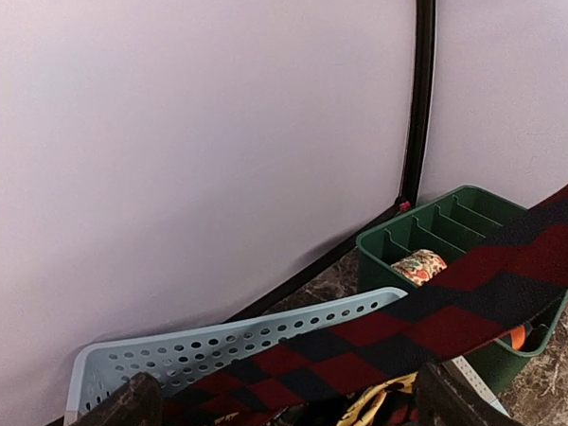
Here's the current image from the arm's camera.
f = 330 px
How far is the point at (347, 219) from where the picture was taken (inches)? 21.0 inches
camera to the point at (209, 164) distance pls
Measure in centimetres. 30.4 centimetres
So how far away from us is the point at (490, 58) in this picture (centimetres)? 46.4 centimetres
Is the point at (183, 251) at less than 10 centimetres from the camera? No
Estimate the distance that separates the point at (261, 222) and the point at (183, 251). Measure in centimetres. 10.6 centimetres
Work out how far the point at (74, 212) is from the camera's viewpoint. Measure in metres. 0.220 metres
